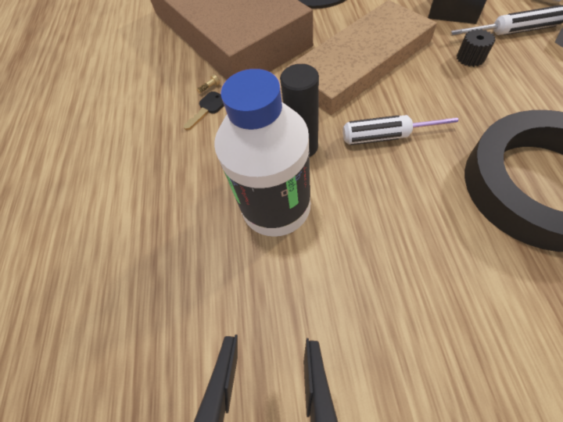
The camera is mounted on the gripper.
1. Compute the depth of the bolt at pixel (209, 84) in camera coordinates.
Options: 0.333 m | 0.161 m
0.333 m
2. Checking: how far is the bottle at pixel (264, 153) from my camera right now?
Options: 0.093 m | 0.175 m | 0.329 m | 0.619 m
0.175 m
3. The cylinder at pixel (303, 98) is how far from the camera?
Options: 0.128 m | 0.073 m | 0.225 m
0.225 m
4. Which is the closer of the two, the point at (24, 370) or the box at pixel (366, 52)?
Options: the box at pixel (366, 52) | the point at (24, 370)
the point at (24, 370)
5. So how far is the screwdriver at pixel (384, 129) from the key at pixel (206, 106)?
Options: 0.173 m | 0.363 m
0.173 m
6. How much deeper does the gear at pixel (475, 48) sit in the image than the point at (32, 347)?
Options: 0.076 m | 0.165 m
0.076 m
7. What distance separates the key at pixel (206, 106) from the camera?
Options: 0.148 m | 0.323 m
0.323 m
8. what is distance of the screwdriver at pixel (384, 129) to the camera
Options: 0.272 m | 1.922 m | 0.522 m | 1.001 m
0.272 m
